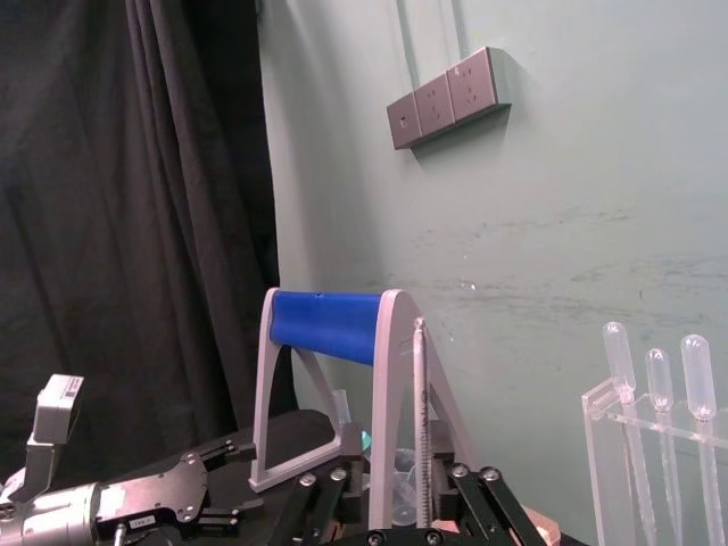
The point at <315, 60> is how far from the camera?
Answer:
112.4 cm.
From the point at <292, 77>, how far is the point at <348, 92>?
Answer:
28.4 cm.
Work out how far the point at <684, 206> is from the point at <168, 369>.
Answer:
111.3 cm.
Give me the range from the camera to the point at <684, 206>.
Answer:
52.7 cm.
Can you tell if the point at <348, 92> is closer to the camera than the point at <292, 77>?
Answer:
Yes.
